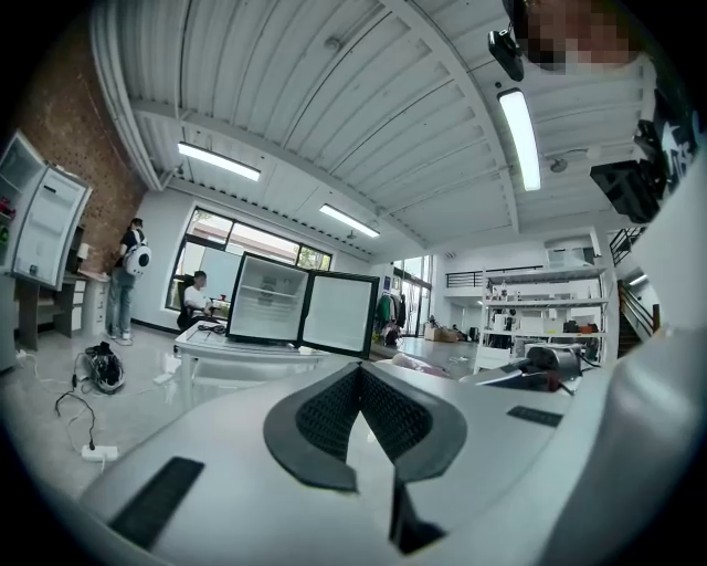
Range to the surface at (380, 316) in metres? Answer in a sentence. The camera is 4.29m from the surface at (380, 316).
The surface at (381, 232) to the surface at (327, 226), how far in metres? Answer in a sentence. I get 1.27m.
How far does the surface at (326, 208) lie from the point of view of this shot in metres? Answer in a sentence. It's roughly 2.44m from the lens.
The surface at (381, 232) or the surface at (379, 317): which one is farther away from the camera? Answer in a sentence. The surface at (379, 317) is more distant.
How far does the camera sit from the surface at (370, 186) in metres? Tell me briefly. Close to 2.34m.
